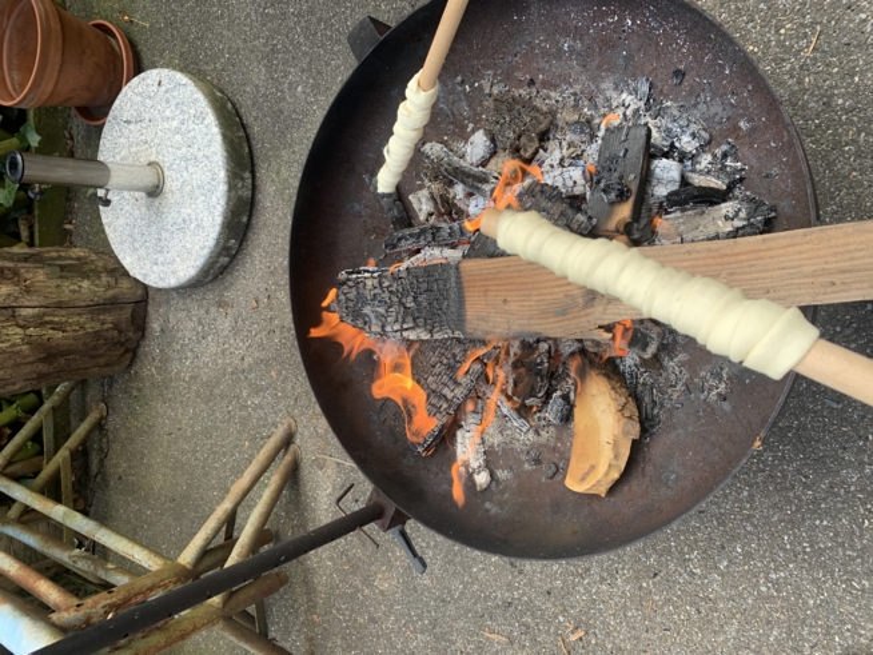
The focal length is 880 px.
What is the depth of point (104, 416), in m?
1.961
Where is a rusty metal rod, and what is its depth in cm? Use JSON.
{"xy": [144, 588], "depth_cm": 133.0}
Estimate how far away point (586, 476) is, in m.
1.073
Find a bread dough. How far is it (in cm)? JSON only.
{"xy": [668, 295], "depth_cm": 72.2}
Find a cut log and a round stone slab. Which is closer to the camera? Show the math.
Cut log: pixel (601, 431), depth ≈ 107.1 cm
Round stone slab: pixel (190, 180), depth ≈ 161.7 cm
Depths: 107.1 < 161.7
Closer: cut log
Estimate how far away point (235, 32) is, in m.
1.640
